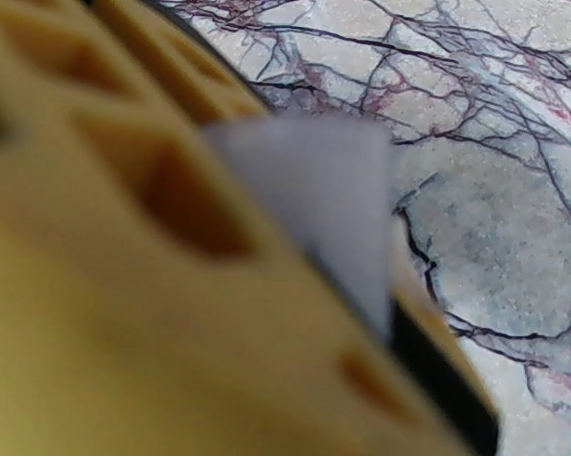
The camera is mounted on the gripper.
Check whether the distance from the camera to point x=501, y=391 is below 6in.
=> no
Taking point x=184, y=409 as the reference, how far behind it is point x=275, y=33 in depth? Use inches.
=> 16.7in
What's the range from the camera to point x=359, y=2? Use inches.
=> 17.2in
